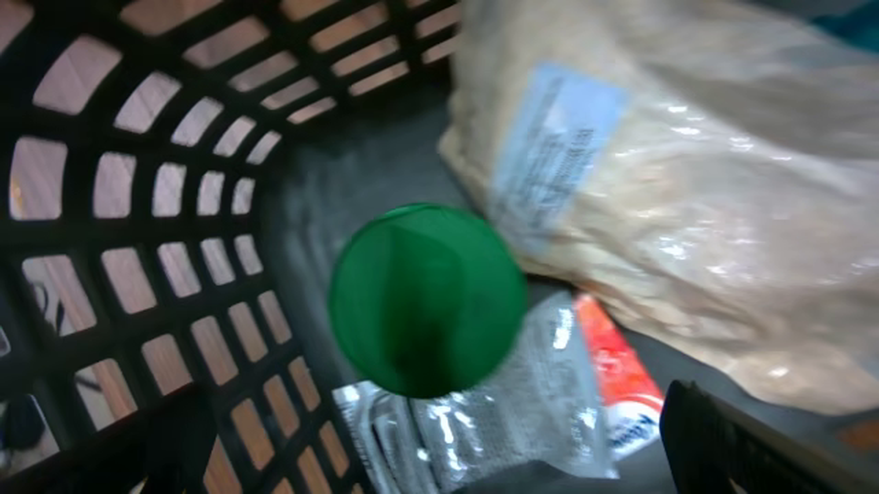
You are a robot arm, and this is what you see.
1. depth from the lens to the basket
Somewhere near 14.1 cm.
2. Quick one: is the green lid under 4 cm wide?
no
